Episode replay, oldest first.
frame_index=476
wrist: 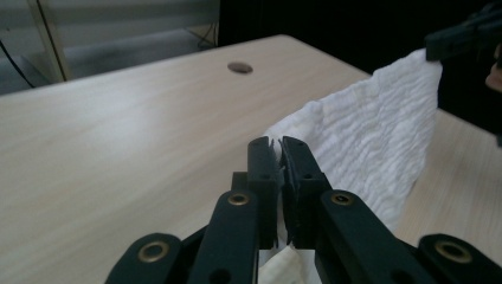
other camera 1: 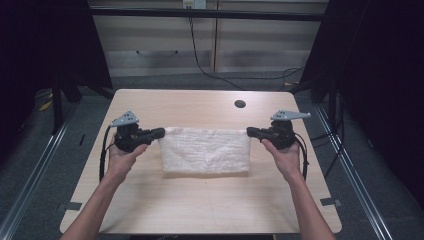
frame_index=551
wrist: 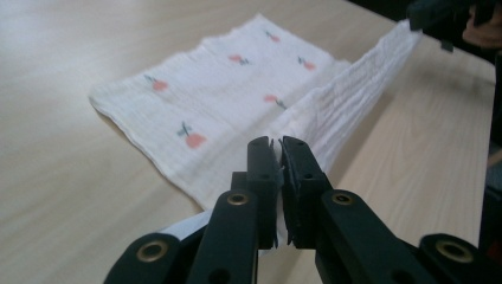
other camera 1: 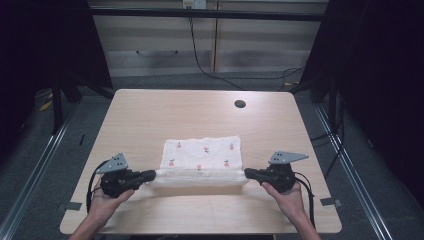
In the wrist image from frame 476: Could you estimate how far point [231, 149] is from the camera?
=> Approximately 321 mm.
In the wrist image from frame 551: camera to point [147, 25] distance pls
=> Approximately 321 mm.
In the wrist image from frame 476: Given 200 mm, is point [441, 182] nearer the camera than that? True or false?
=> False.
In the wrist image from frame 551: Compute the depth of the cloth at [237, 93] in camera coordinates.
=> Approximately 263 mm.
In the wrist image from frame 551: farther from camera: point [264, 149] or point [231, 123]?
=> Point [231, 123].
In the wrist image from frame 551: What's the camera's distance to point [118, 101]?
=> Approximately 226 mm.
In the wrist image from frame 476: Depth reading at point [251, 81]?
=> Approximately 455 mm.
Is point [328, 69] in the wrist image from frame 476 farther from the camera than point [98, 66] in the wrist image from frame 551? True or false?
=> True.
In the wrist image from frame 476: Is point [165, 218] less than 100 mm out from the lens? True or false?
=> False.
